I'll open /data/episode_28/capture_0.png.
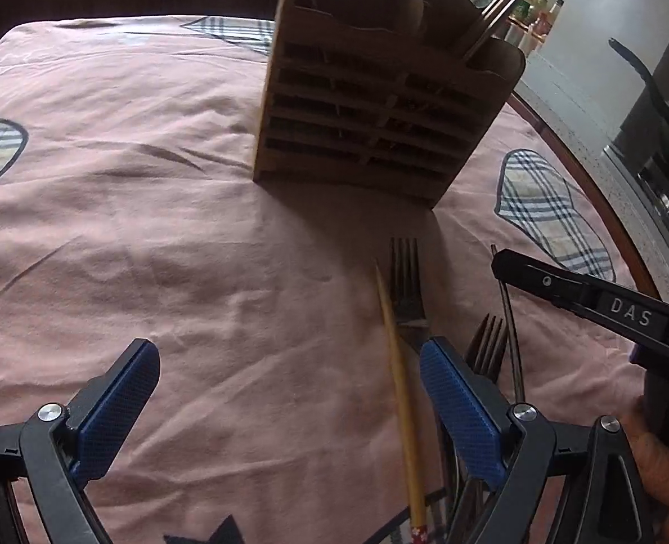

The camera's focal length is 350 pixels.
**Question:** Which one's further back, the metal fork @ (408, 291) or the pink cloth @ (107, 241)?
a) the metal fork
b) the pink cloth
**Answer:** a

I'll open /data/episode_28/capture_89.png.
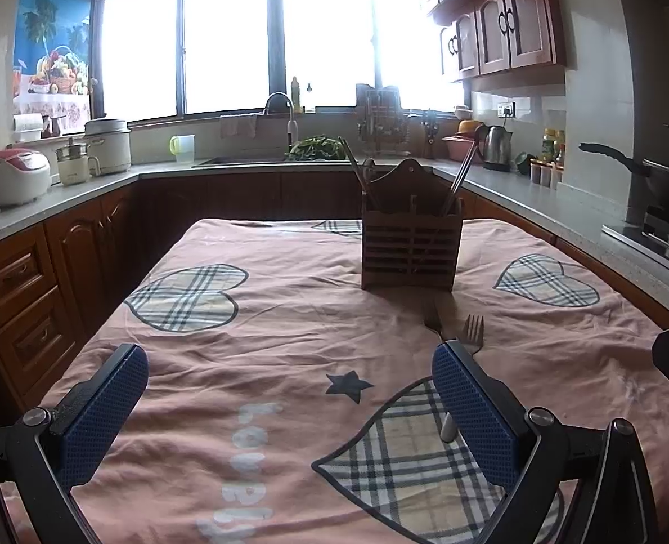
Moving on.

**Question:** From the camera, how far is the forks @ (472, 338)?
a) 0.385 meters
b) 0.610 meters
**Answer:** a

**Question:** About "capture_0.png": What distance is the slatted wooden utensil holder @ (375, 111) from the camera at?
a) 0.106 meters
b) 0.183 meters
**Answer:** b

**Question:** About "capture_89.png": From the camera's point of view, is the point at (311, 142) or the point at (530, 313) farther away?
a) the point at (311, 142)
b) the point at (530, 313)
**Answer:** a

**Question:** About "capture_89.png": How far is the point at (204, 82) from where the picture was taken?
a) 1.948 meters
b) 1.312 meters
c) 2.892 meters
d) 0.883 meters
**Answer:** a

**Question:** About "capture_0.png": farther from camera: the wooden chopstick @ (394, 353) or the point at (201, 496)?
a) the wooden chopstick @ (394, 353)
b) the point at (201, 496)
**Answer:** a

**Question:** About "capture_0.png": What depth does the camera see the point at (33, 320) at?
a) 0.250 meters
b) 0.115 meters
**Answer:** b

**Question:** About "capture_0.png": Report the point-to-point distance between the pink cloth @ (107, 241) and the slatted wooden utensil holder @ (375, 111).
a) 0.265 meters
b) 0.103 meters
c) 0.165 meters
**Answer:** c

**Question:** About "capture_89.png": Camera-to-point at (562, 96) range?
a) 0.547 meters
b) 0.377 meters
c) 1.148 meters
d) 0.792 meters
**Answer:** c

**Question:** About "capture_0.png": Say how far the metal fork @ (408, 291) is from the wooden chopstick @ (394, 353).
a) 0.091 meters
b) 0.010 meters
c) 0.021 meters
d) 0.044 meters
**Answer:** d

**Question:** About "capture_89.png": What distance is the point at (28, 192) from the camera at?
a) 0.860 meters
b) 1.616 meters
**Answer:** a

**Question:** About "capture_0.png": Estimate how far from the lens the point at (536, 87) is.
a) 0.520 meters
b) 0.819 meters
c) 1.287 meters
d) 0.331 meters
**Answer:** a

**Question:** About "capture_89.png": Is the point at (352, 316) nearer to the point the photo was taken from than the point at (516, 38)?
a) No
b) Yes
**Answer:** b

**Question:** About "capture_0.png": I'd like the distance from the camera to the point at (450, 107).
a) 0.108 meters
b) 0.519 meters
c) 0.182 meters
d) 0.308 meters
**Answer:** c

